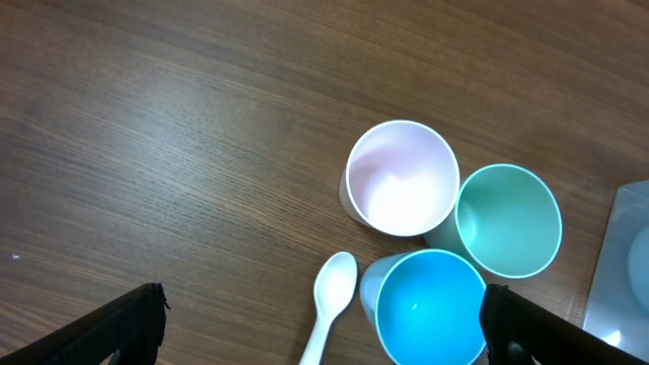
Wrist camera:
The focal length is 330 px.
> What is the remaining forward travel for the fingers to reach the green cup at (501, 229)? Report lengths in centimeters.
Approximately 15.1 centimeters.
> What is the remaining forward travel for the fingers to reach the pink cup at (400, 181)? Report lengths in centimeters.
Approximately 18.9 centimeters.
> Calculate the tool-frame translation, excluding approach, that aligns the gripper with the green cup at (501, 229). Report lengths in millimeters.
Right by 143 millimeters; down by 78 millimeters.
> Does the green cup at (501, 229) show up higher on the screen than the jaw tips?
Yes.
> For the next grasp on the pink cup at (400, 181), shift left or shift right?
Right.
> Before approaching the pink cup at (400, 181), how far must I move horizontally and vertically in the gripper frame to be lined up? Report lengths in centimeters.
Right by 6.6 centimeters; down by 5.4 centimeters.
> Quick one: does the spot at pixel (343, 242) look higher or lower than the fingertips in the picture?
Higher.
